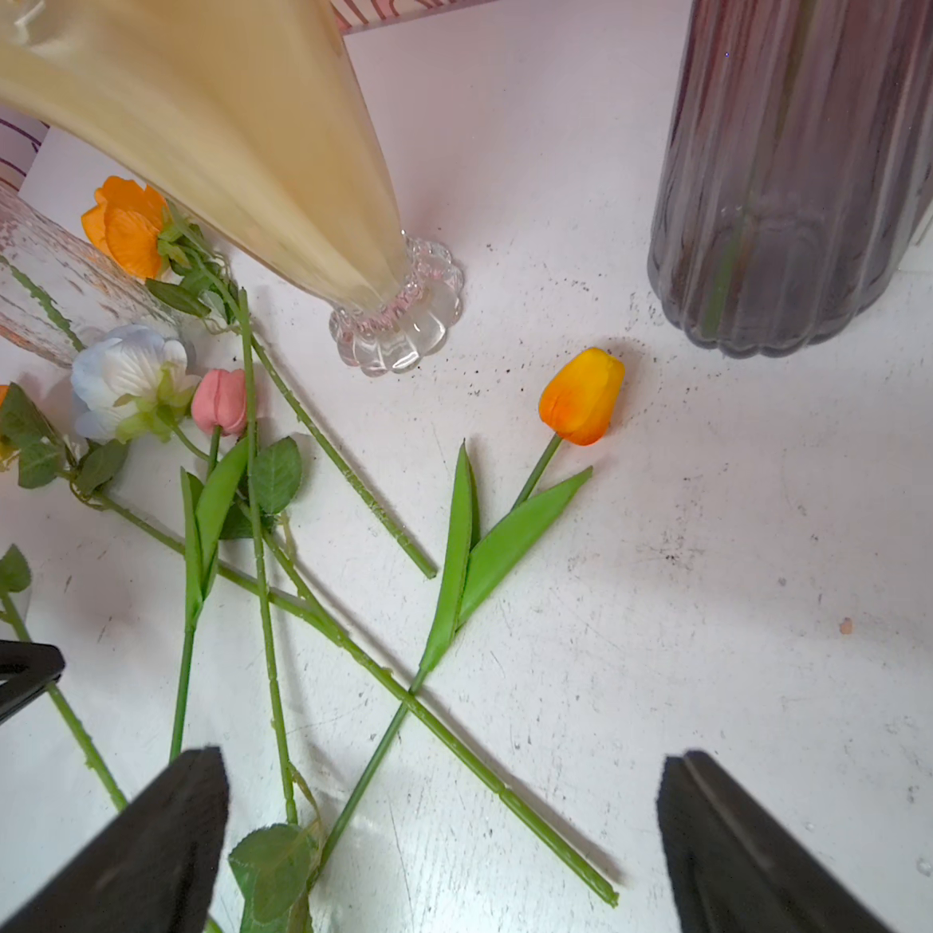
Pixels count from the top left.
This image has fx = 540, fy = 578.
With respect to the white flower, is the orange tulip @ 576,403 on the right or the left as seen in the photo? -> Right
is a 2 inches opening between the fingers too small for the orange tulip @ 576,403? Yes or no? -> No
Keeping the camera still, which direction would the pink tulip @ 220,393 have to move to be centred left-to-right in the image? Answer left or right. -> Right
